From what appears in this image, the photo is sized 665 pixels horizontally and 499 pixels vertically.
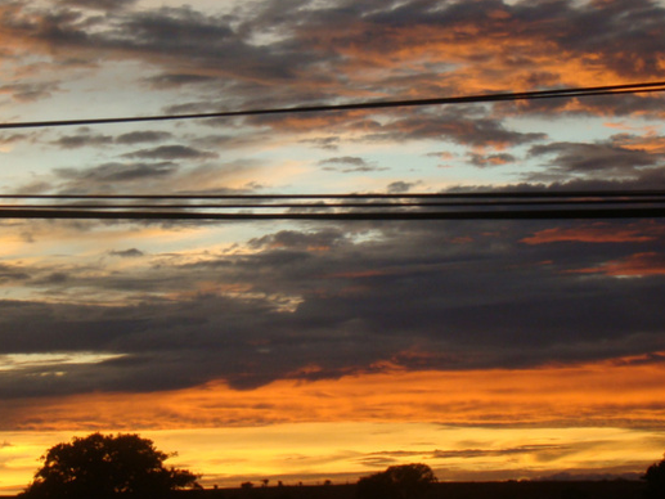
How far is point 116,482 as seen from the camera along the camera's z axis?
195ft

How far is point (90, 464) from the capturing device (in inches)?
2331

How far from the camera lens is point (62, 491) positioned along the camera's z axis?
195 feet

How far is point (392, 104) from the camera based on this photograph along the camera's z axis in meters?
11.7

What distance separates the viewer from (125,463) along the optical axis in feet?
196

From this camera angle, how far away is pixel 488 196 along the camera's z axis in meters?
10.7

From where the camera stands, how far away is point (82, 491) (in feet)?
192

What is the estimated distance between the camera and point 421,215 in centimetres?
1001
